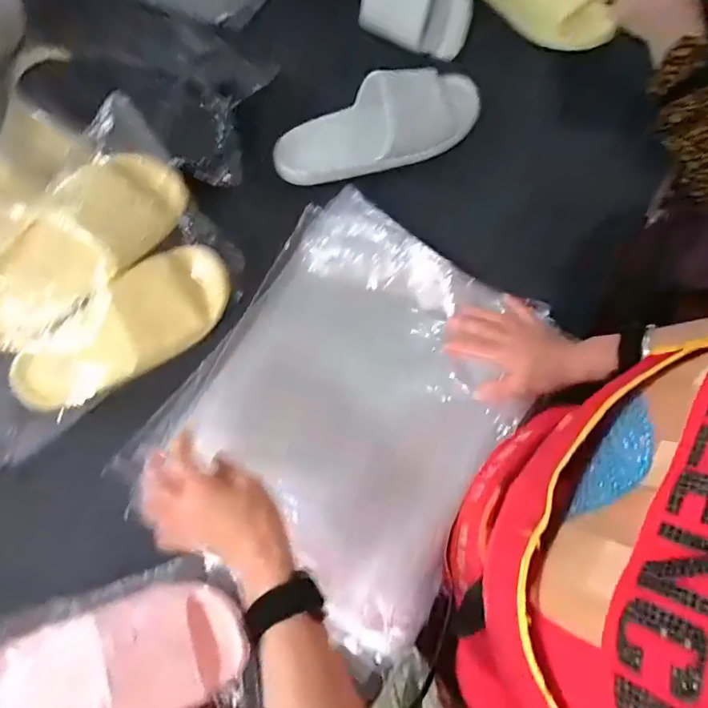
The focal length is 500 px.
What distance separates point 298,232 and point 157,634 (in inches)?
17.47

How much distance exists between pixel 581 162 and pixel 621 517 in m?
0.69

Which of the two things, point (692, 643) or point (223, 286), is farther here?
point (223, 286)

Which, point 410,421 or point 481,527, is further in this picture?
point 410,421

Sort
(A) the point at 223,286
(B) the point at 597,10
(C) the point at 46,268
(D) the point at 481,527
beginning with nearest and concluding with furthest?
(D) the point at 481,527, (C) the point at 46,268, (A) the point at 223,286, (B) the point at 597,10

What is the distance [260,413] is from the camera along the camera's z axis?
1.859ft

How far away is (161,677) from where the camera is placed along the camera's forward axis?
470 millimetres

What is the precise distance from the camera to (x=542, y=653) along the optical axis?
0.689ft

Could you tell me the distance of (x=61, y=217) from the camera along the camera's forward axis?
0.52m

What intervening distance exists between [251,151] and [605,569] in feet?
2.14

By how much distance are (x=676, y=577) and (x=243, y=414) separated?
0.45 metres

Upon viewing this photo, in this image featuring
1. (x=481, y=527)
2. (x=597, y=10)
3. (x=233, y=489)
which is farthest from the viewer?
(x=597, y=10)

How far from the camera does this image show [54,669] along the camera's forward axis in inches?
19.31

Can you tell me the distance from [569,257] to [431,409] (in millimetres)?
495

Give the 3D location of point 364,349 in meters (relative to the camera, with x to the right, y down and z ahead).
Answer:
(0.013, -0.005, 0.592)

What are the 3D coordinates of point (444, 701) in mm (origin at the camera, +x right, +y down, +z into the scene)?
(85, 327, 469)

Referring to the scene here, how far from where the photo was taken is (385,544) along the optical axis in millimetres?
540

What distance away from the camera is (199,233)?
58.8 centimetres

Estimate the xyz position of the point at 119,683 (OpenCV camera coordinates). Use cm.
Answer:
(-21.2, 29.8, 45.1)

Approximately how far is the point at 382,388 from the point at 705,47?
56.4 cm

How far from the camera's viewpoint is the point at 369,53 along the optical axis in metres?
0.67

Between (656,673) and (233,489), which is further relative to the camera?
(233,489)

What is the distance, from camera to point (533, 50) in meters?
0.71
